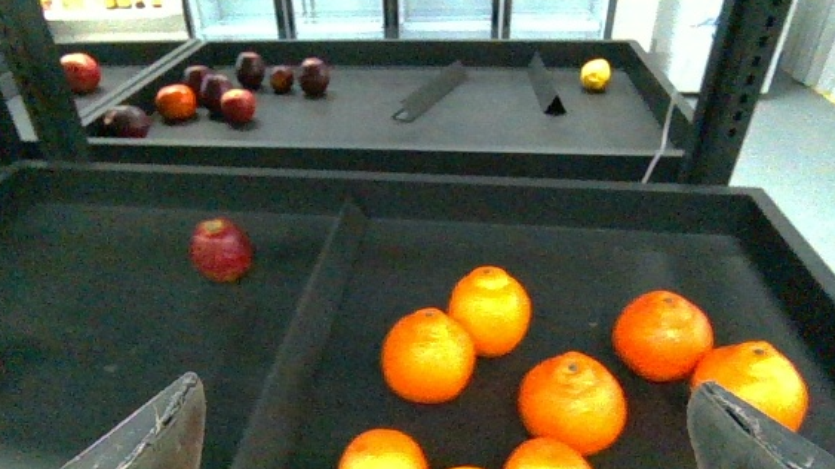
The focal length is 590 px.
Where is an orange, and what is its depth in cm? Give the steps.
Position in the image: (571, 401)
Opposite edges: (521, 380), (624, 421)
Span in pixels = √((624 − 521)² + (421 − 380)²) = 111 px
True span ≈ 9.8 cm
Distance = focal length × true span / span in pixels = 590 × 9.8 / 111 = 52.1 cm
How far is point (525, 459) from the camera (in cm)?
48.6
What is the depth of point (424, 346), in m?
0.579
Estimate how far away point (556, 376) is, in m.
0.537
